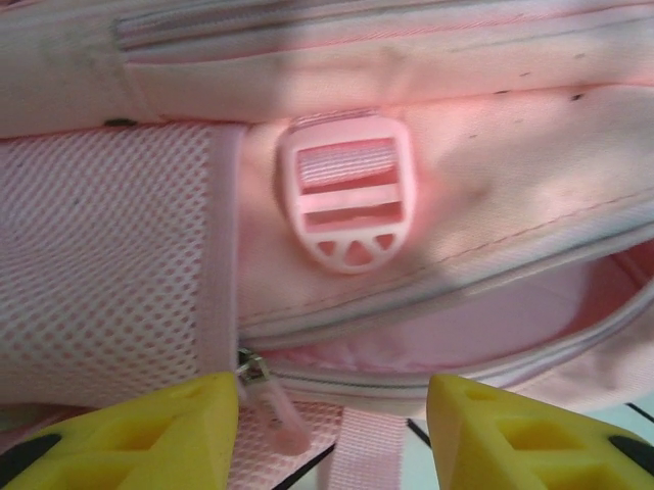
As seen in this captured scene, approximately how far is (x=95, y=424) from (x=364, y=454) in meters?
0.111

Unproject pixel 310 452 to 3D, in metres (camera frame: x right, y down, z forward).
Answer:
(-0.005, 0.075, 0.146)

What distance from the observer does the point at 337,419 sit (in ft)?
0.514

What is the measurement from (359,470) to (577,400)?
87 mm

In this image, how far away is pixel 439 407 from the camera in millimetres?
86

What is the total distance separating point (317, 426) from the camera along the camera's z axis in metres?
0.151

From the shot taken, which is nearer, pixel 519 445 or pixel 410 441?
pixel 519 445

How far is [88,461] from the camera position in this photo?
0.058m

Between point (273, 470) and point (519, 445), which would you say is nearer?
point (519, 445)

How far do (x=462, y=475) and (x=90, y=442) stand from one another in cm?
6.4

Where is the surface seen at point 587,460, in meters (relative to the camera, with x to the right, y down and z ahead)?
(0.039, 0.032, 0.059)

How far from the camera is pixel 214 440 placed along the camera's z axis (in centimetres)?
7.6

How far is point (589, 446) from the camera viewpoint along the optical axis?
6.2cm

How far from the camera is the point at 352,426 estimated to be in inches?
6.17

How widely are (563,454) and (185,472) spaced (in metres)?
0.058

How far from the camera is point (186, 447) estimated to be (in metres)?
0.062
